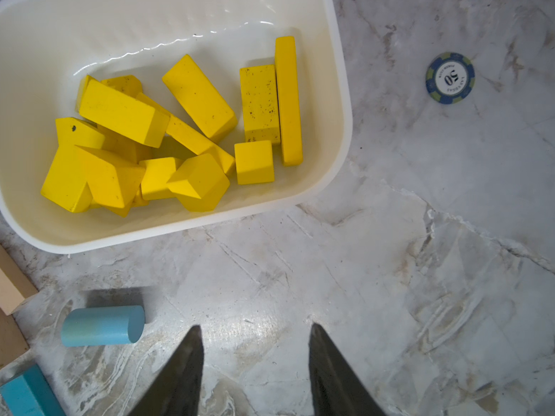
In this photo, the way the yellow cube at pixel (199, 183) must go, left or right, to reach the blue cylinder is left.
The sideways direction that takes the gripper away from the small yellow block at pixel (196, 94) is right.
Considering only the image's vertical axis, the way the small yellow block at pixel (196, 94) lies from the blue cylinder is up.
best vertical move in the frame to get away from the yellow cube at pixel (199, 183): down
